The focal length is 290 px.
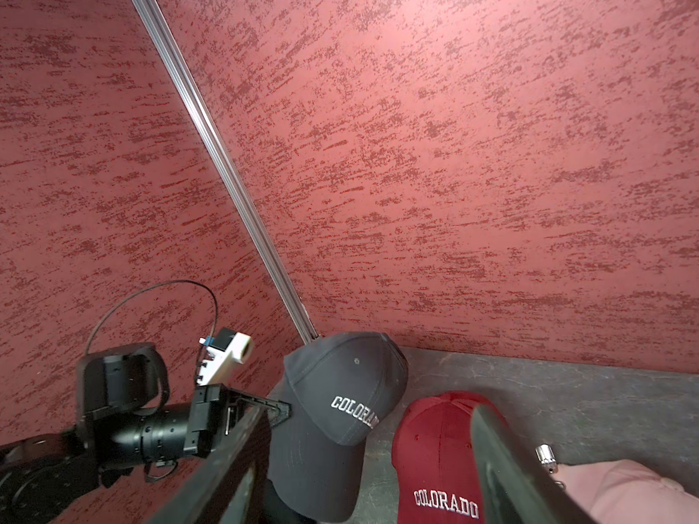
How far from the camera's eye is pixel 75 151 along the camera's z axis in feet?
1.930

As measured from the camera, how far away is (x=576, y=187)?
0.384 m

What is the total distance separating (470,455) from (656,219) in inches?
14.45

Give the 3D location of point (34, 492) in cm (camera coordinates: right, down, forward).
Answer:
(-27.2, 18.6, 27.8)

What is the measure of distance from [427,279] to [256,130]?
1.623ft

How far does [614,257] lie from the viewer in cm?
39.7

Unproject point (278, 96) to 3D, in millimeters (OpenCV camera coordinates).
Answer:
(-141, -312, 600)

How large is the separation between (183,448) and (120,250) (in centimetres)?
47.7

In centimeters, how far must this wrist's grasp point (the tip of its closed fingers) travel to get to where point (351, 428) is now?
25.4

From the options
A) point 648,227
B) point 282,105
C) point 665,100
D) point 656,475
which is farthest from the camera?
point 282,105

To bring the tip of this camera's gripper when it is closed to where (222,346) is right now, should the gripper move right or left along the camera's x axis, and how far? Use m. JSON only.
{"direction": "left", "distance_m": 0.175}

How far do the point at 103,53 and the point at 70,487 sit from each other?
71.8 cm

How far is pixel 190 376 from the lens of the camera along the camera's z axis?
28.23 inches

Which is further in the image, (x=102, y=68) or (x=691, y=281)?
(x=102, y=68)

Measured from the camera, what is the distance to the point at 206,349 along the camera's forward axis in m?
0.406

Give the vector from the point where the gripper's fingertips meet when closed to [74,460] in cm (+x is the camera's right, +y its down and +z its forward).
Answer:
(-26.5, 12.5, 20.3)

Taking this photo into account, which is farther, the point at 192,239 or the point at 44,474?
the point at 192,239

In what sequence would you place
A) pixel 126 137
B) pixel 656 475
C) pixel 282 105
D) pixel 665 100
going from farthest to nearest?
1. pixel 126 137
2. pixel 282 105
3. pixel 665 100
4. pixel 656 475

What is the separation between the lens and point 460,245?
20.66 inches

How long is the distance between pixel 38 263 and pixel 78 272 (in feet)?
0.170

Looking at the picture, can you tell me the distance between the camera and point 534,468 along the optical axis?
0.069 metres

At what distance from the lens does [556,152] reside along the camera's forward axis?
378mm

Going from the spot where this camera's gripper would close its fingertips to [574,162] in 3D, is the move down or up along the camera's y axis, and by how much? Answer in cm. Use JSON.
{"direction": "up", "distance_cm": 17.3}

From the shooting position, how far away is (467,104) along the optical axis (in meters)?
0.411

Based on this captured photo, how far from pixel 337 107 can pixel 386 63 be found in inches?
4.68

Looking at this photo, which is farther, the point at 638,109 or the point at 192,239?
the point at 192,239

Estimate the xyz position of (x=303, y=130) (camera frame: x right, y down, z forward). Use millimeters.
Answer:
(-91, -251, 604)
